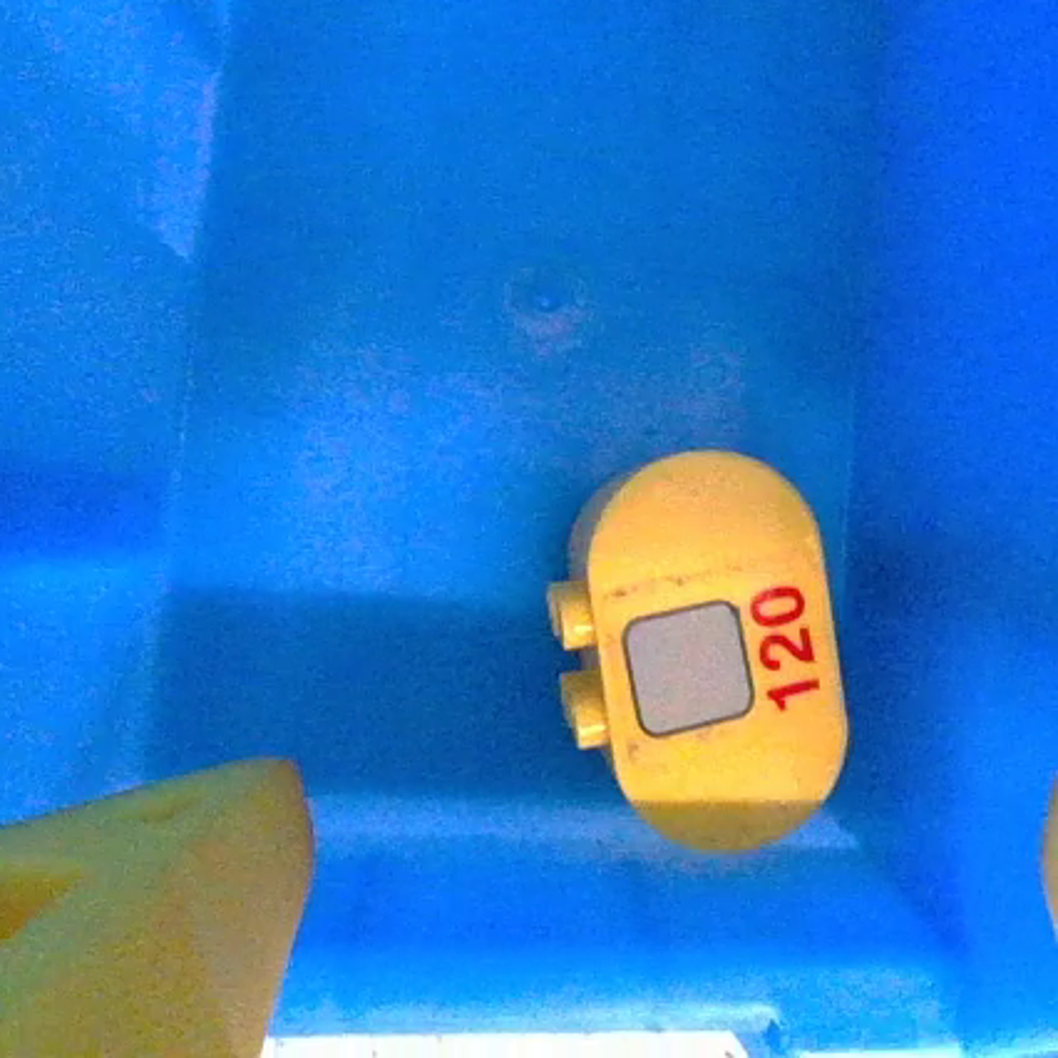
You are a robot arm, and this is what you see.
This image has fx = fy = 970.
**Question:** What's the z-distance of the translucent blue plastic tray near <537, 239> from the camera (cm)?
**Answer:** Somewhere near 18.1 cm.

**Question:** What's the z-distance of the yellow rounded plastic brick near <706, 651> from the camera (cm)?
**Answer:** Somewhere near 15.1 cm.

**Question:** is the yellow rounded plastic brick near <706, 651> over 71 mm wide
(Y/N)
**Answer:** N

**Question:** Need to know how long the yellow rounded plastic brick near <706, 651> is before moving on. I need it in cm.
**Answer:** I make the yellow rounded plastic brick near <706, 651> about 6.2 cm.

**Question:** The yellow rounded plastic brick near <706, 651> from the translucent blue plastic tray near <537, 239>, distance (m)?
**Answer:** They're about 0.083 m apart.

